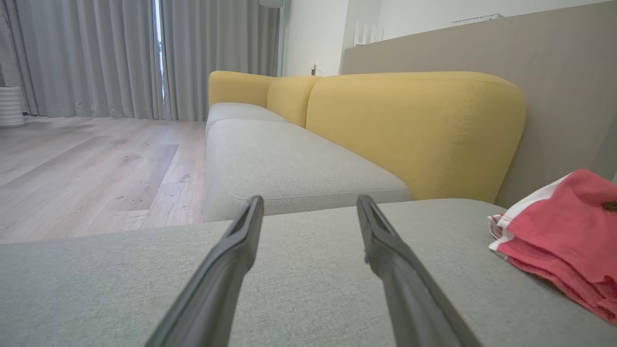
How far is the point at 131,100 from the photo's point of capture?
2848mm

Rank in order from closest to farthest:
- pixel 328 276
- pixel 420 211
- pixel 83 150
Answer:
pixel 328 276 < pixel 420 211 < pixel 83 150

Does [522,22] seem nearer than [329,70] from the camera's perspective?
Yes

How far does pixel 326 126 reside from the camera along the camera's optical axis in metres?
1.326

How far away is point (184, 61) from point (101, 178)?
2259mm

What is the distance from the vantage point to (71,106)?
8.595 ft

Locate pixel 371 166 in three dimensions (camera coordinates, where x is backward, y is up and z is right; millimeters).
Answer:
(-776, 56, 207)

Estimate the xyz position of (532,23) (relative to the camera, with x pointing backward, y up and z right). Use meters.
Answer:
(-0.688, 0.503, 0.701)

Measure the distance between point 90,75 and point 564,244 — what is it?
153.56 inches

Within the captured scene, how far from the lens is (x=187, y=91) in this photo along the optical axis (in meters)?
3.030

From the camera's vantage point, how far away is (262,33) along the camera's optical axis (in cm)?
310.5

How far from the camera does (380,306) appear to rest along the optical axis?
21.7cm

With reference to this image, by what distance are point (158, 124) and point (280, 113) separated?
1657 millimetres

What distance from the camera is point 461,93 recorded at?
63.1 cm

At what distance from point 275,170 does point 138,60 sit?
3.204 metres

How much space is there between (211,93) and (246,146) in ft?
6.742

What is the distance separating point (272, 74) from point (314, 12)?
1.313 meters

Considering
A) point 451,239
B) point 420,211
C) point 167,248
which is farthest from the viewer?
point 420,211

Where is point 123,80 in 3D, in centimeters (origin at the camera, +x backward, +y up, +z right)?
(-274.4, 124.8, -221.6)

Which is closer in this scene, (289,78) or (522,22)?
(522,22)

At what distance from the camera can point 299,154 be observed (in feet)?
2.439

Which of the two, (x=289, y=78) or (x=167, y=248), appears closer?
(x=167, y=248)

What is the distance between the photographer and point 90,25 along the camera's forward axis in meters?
2.461
